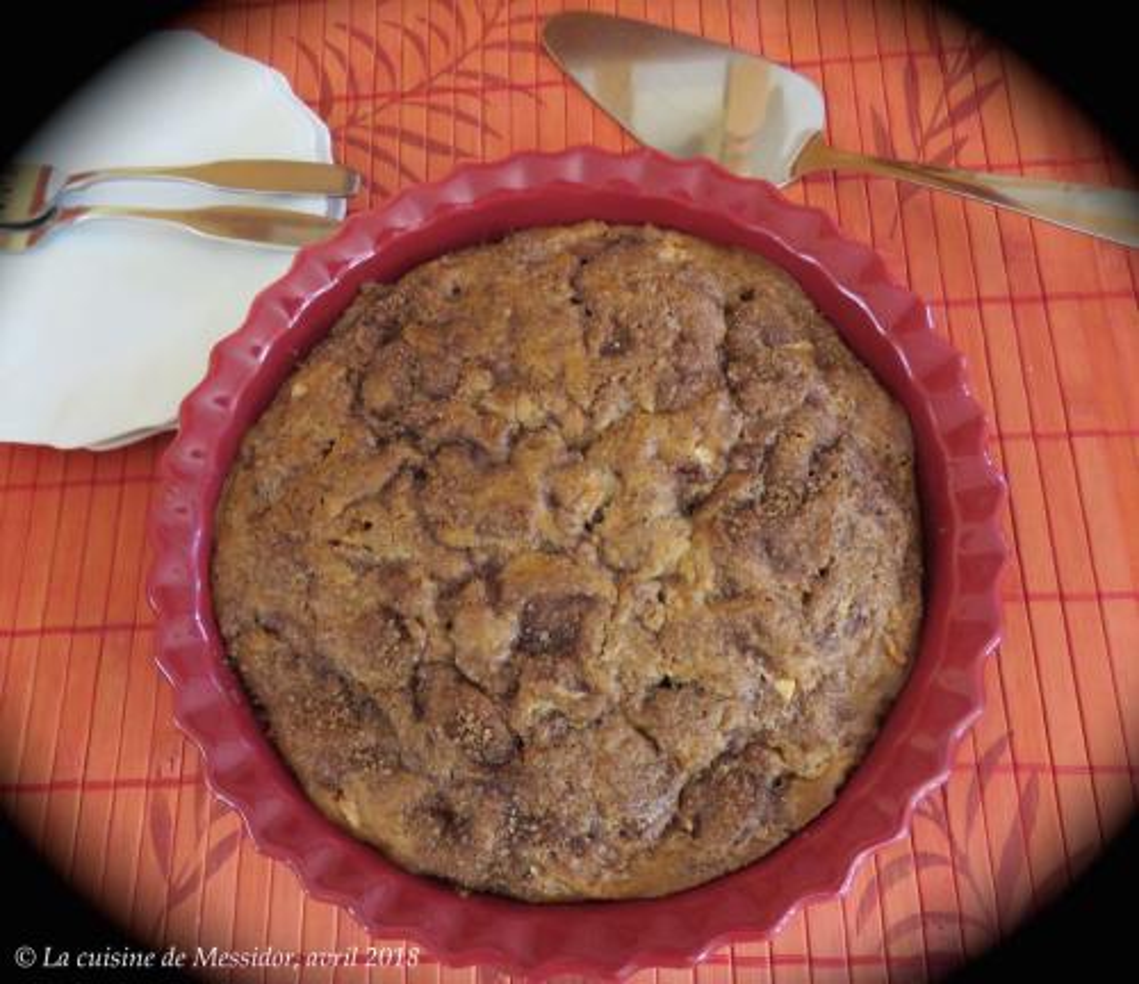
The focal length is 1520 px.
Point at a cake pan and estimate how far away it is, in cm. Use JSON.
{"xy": [907, 723], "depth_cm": 46.2}
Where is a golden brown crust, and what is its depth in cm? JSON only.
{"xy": [577, 566], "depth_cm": 45.7}
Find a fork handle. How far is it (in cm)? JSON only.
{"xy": [240, 176], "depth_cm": 57.6}
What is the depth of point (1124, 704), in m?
0.51
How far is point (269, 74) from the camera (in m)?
0.60
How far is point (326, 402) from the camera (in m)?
0.49
